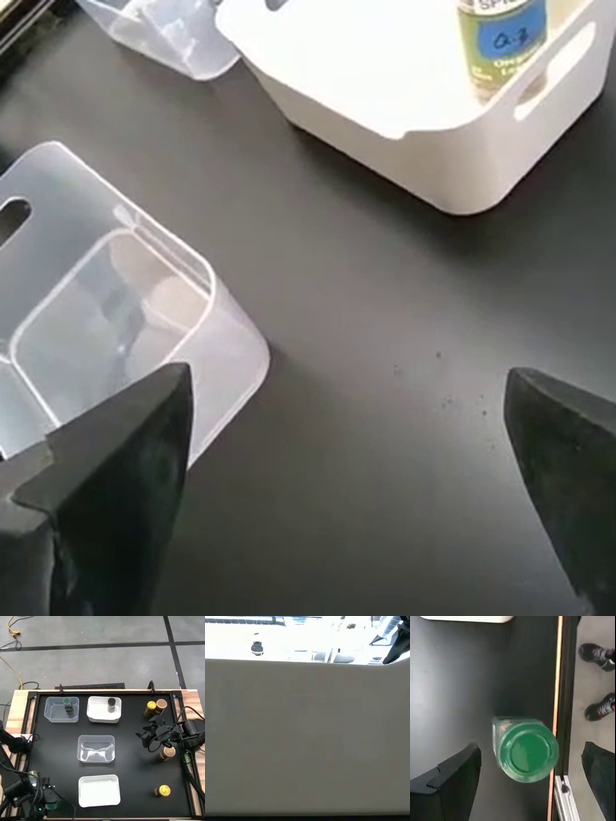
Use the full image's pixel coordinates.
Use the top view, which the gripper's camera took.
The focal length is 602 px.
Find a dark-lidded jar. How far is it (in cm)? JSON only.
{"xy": [504, 17], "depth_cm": 29.2}
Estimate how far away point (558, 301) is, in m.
0.289
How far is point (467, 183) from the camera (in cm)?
29.9
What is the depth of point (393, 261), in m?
0.335
